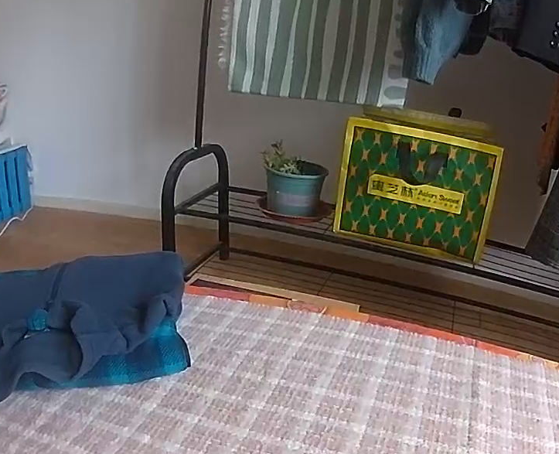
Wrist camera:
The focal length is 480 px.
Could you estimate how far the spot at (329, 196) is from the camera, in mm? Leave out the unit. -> 1278
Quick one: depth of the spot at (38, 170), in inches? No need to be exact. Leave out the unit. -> 76
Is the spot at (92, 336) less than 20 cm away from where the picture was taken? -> no
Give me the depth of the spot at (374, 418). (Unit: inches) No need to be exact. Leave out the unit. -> 17
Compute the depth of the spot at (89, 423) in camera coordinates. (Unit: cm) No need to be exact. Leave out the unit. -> 40
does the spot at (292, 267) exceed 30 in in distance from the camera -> yes
